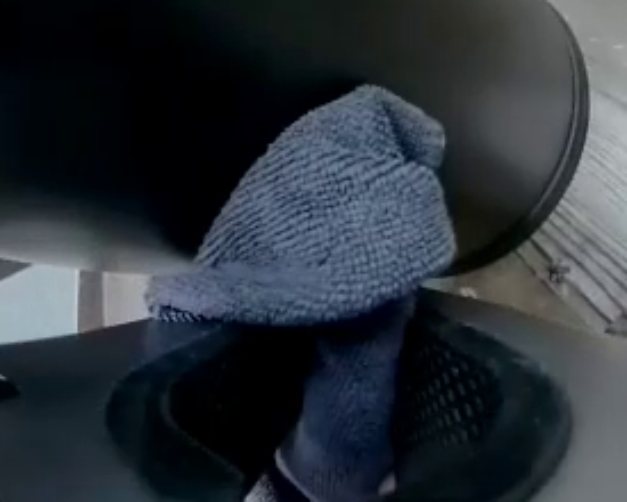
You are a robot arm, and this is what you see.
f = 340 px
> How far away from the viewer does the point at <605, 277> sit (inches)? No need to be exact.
6 inches
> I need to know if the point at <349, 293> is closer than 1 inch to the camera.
No
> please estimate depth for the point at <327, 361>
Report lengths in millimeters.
97 millimeters
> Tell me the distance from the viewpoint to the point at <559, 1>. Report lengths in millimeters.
141 millimeters
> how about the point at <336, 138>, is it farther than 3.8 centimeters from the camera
Yes
